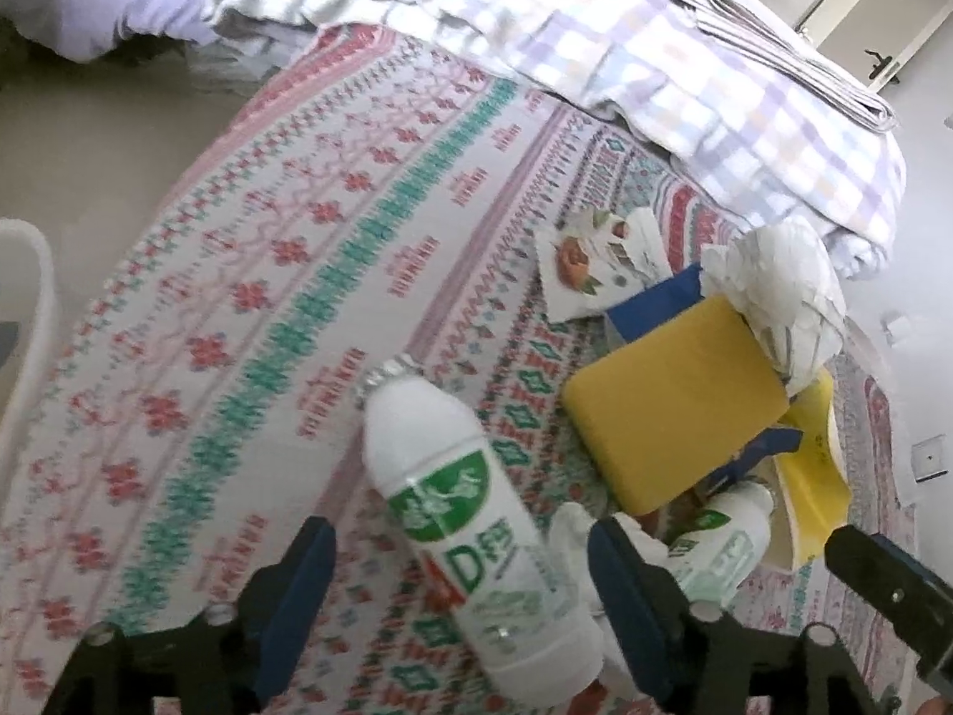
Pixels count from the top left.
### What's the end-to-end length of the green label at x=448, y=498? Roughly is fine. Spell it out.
three centimetres

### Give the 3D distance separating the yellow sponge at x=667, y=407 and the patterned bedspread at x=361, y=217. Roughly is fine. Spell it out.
fifteen centimetres

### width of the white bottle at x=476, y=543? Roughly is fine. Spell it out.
three centimetres

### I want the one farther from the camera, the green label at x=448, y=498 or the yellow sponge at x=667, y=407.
the yellow sponge

